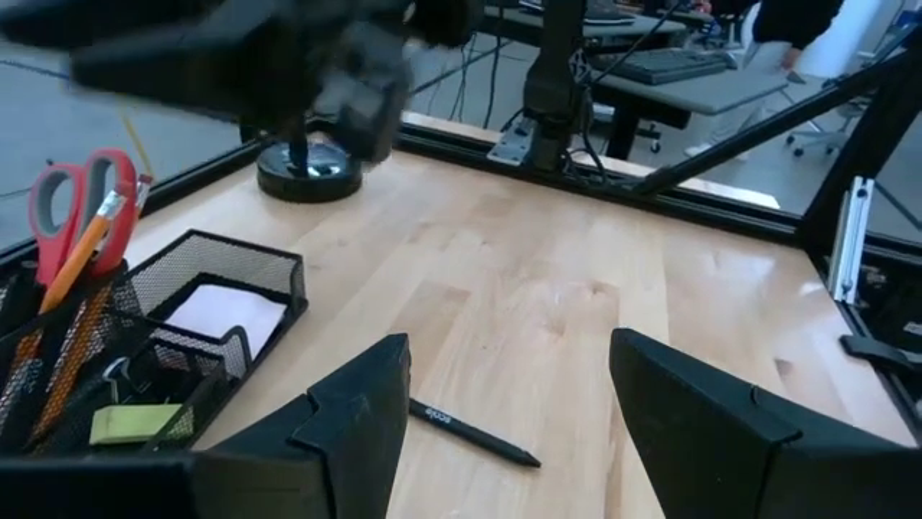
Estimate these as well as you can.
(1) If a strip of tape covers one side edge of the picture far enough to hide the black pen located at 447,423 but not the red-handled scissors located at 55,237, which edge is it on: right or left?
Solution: Right
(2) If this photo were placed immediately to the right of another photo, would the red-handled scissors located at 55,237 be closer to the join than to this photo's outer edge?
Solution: Yes
